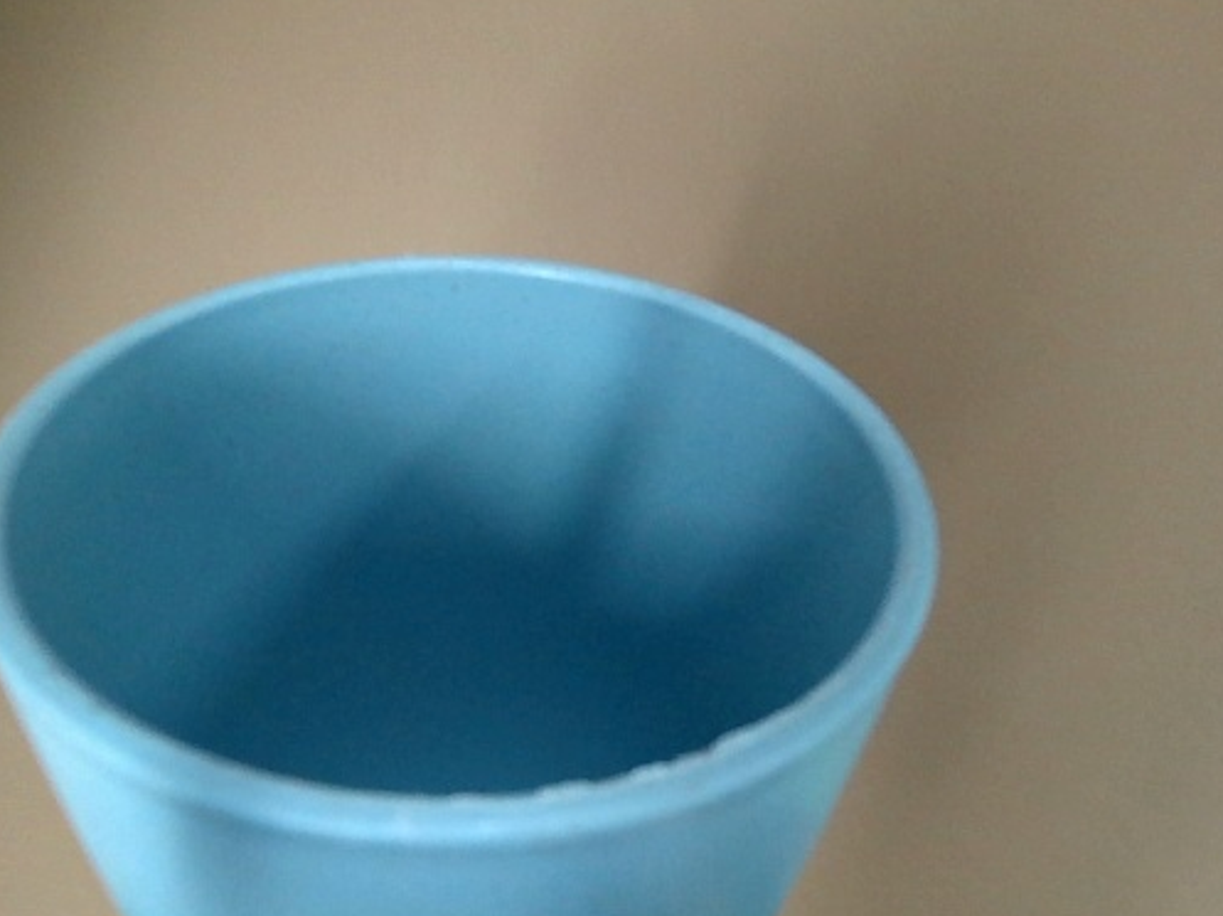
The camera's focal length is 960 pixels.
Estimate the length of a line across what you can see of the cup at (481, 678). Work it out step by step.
Real span ≈ 8.1 cm
Edges: (1, 678), (894, 678)
Apparent span = 894 − 1 = 893 px
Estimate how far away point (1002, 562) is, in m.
0.40
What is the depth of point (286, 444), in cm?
14.4
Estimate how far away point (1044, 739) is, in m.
0.40
